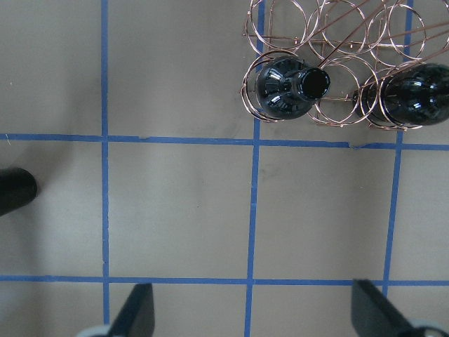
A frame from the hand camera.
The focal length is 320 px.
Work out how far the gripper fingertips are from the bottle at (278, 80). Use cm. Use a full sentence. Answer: The Euclidean distance from the gripper fingertips to the bottle at (278, 80) is 24.6 cm.
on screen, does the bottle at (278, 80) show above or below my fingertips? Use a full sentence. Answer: In the frame, the bottle at (278, 80) is above the fingertips.
